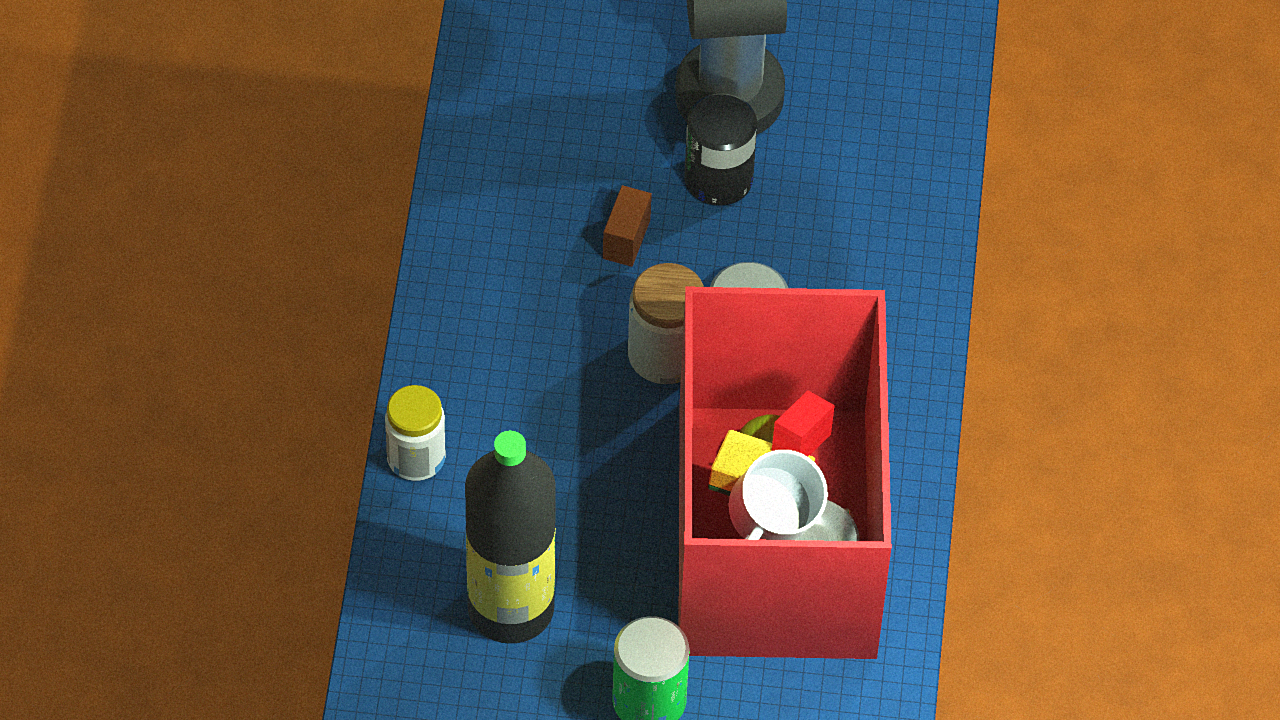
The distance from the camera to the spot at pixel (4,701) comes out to 5.52 m.
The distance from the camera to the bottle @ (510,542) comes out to 4.52 m.
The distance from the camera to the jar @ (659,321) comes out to 4.76 m.
